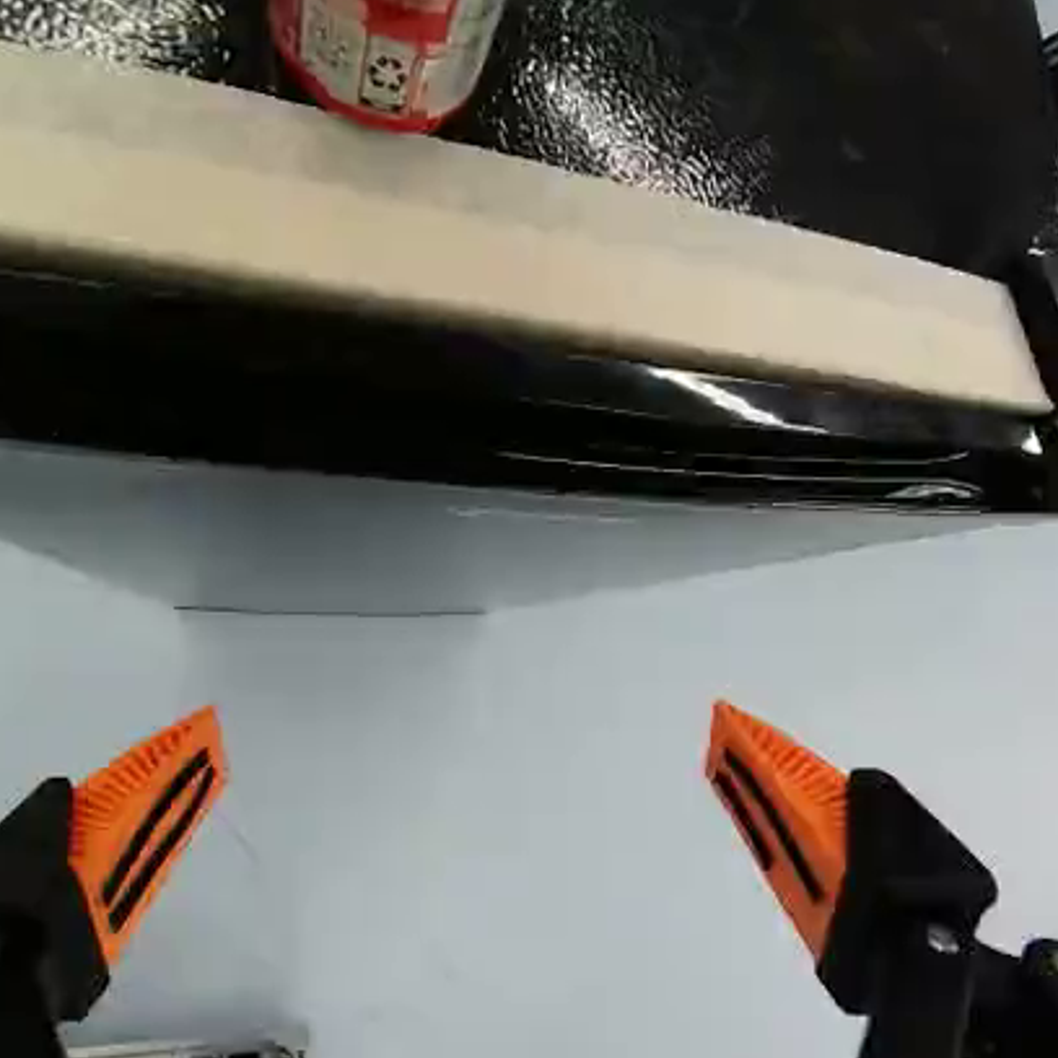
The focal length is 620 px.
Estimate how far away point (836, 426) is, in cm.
20.9
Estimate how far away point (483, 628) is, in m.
1.000
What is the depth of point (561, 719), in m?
1.025
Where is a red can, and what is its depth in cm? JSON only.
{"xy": [392, 16], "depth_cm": 13.3}
